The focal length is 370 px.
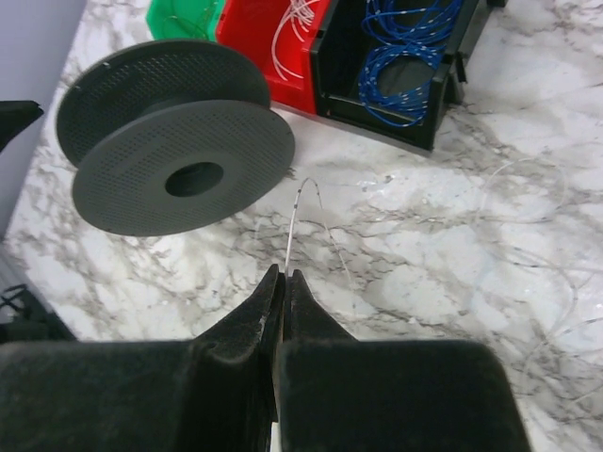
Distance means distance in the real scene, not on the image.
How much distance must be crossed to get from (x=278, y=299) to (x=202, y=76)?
0.246 meters

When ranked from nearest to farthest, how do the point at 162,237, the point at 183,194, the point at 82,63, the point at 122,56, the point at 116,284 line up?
the point at 122,56 → the point at 183,194 → the point at 162,237 → the point at 116,284 → the point at 82,63

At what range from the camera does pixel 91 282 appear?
1.862 feet

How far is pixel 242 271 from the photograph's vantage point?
0.430 meters

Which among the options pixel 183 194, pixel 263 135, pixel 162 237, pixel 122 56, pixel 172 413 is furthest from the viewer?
pixel 162 237

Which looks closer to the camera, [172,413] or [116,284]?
[172,413]

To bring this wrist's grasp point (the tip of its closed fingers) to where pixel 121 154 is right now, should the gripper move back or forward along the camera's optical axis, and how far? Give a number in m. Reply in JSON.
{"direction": "forward", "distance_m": 0.114}

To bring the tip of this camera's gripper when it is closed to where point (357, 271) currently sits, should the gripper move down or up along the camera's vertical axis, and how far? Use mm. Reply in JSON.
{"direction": "down", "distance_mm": 23}

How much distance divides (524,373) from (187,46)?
36.4 cm

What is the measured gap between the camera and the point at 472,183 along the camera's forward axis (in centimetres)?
31.9

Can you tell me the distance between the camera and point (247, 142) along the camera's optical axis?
1.037ft

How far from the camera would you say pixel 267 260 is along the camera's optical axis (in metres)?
0.415

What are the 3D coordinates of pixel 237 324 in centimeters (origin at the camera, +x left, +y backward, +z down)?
(1.6, -8.8, 2.3)

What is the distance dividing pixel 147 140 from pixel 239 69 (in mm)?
98

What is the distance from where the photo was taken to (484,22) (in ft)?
1.018

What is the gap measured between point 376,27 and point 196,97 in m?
0.189

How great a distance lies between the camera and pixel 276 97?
38.6cm

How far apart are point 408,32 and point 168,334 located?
0.445 m

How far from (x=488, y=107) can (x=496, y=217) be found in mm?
97

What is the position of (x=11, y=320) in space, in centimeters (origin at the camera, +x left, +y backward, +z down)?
(51.7, -64.5, 16.3)

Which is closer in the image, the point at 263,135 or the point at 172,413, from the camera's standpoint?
the point at 172,413

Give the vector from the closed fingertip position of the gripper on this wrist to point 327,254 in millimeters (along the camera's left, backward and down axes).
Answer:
(-29, -231, 7)

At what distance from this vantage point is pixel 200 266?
462 millimetres

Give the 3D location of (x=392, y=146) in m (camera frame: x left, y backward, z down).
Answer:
(-0.085, -0.357, -0.080)

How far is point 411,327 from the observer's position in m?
0.334

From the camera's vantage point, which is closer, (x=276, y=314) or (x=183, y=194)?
(x=276, y=314)

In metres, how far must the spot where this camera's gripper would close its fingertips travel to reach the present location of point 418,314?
0.220
